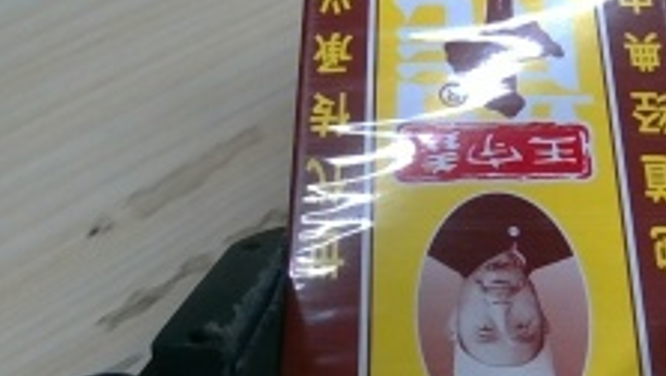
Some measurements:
The camera's distance to point column 449, row 40 comes out to 9 centimetres.
In camera coordinates, point column 488, row 138 has a depth of 8 centimetres.
The camera is separated from point column 619, row 234 by 7 centimetres.
Point column 383, row 49 lies at roughly 9 centimetres from the camera.
Comparing how far point column 470, row 296 and point column 132, row 73 are from the camera, the farther is point column 132, row 73.
The straight-line distance between point column 619, row 234 and point column 449, row 40 is 3 centimetres.
The distance separating point column 470, row 296 and point column 383, row 49 is roughly 4 centimetres.
Along the camera's viewing axis, point column 461, row 37 is 9 centimetres out.
